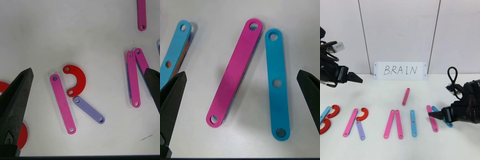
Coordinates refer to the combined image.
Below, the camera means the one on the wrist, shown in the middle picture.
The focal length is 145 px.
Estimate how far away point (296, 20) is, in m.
0.15
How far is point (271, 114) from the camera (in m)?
0.15
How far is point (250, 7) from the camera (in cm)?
17.1
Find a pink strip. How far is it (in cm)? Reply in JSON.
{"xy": [234, 73], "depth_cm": 15.9}
